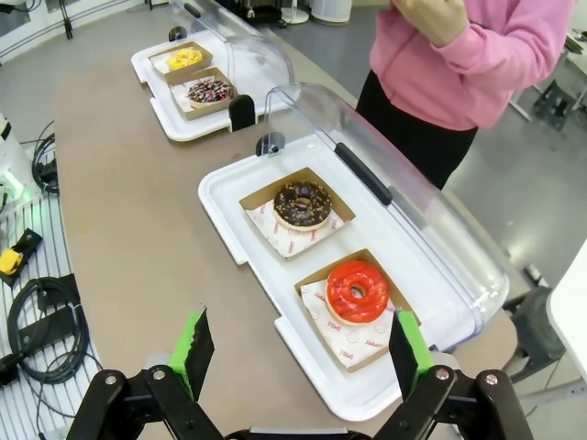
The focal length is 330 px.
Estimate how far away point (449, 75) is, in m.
0.603
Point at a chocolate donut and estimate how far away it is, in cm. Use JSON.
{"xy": [303, 202], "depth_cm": 53.7}
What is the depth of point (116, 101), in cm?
70.1
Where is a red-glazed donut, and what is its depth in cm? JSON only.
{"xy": [353, 309], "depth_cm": 43.6}
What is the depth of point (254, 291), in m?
0.480
